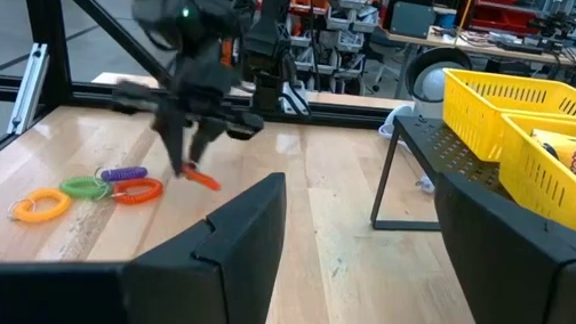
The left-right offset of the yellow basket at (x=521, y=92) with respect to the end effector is 8.4 inches to the right.
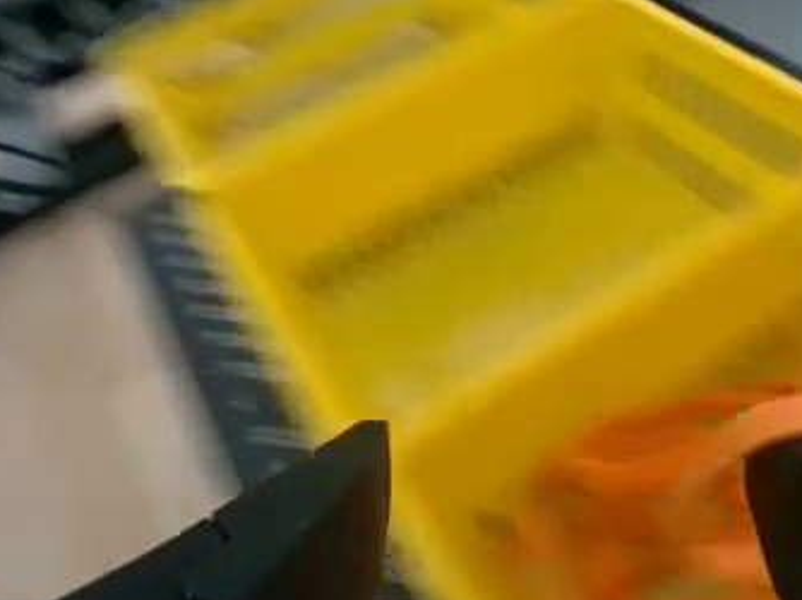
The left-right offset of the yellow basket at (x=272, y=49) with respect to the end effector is 3.8 inches to the left.
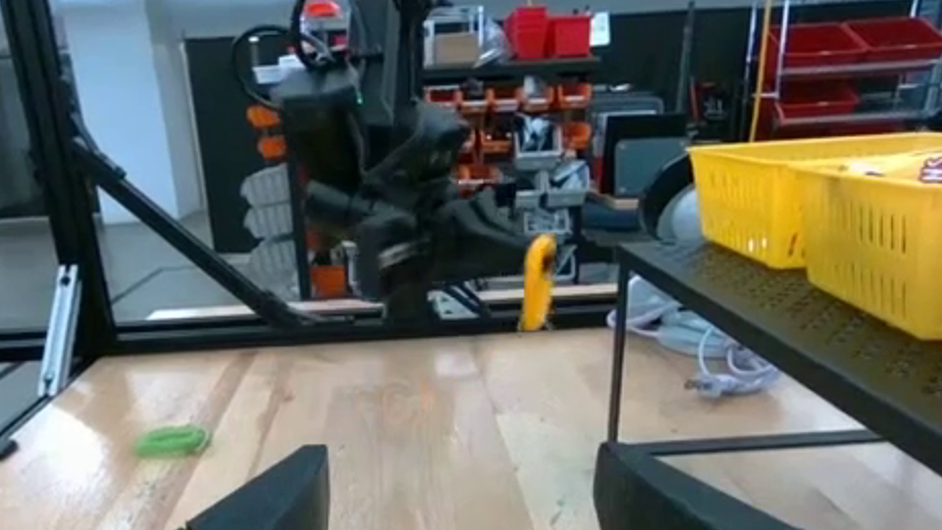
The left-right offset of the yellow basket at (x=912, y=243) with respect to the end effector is 6.7 inches to the right.
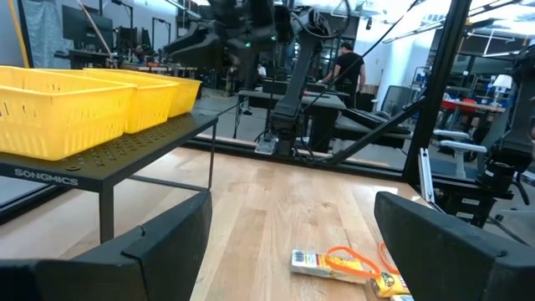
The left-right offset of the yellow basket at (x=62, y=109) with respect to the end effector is 6.5 inches to the left.
